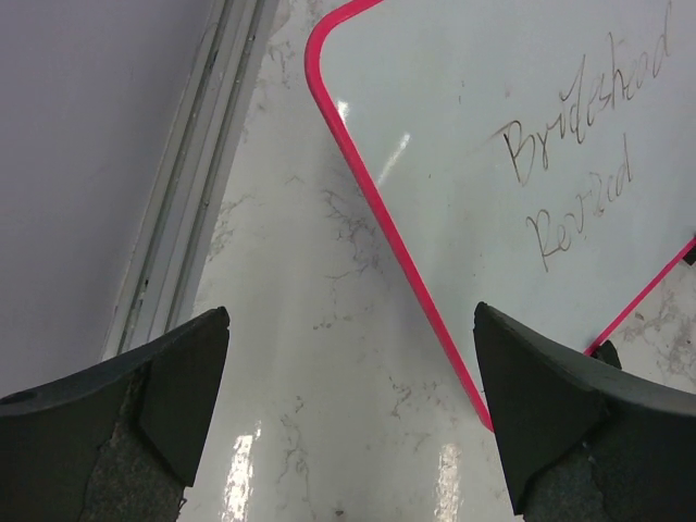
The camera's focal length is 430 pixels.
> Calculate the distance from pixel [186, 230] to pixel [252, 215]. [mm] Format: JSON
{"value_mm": 54}
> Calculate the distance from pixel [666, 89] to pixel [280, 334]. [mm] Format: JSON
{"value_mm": 332}
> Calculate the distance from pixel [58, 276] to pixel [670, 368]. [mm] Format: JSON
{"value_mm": 489}
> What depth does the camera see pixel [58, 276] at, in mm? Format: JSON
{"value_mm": 300}
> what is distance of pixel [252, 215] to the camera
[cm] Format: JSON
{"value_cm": 33.8}
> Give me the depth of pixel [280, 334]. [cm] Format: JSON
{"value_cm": 31.5}
